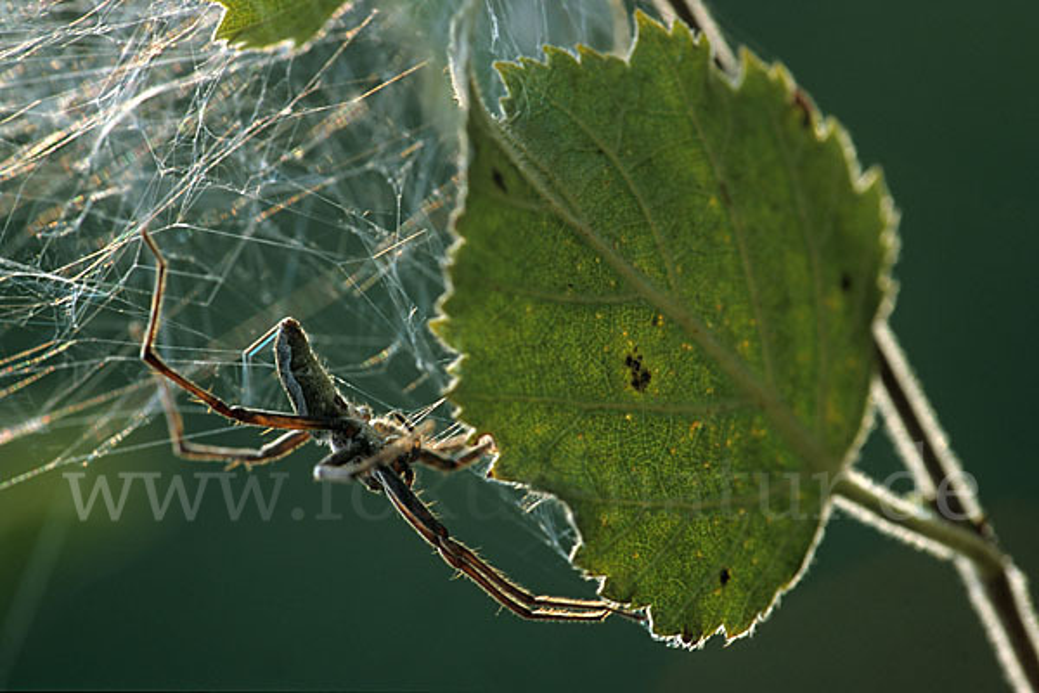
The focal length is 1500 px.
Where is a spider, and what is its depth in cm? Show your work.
Position in the image: (352, 453)
Endpoints: (151, 317), (643, 619)
Size in the image = sqrt((643 - 151)^2 + (619 - 317)^2) = 577 px
Real size ≈ 4.4 cm
Distance from the camera = focal length * real size / size in the image = 1500 * 4.4 / 577 = 11.4 cm
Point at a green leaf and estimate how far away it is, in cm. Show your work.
Position in the image: (669, 317)
Endpoints: (643, 16), (716, 629)
Size in the image = sqrt((716 - 643)^2 + (629 - 16)^2) = 617 px
Real size ≈ 3.4 cm
Distance from the camera = focal length * real size / size in the image = 1500 * 3.4 / 617 = 8.3 cm
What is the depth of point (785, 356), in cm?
8.3
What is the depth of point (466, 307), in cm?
8.2
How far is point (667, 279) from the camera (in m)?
0.084
